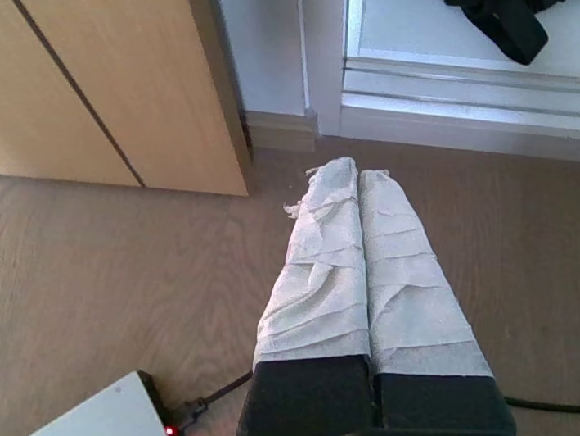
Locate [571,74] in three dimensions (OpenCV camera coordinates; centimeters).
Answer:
(40.6, -20.7, 74.5)

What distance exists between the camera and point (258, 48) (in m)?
0.620

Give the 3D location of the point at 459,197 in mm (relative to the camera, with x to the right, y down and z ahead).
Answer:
(241, -29, 746)

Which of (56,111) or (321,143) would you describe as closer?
(56,111)

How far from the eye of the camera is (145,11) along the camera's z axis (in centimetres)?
43.1

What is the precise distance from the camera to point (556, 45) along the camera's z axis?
76.2 centimetres

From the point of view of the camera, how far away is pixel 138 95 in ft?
1.766

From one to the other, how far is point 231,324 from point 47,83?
35.4cm

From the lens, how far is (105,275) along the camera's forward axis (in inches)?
28.24

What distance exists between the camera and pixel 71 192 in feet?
2.520

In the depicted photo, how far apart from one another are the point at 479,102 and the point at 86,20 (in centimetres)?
52.4

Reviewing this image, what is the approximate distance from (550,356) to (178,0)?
0.587 metres

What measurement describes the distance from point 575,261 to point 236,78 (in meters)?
0.510

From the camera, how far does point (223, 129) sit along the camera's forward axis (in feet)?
1.914

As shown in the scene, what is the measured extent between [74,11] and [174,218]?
1.162 ft

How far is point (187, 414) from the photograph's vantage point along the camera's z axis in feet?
2.071

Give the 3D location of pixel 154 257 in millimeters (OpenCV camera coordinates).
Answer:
(-183, 54, 725)

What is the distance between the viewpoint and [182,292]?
27.74 inches

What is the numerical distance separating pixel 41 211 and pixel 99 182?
0.101m
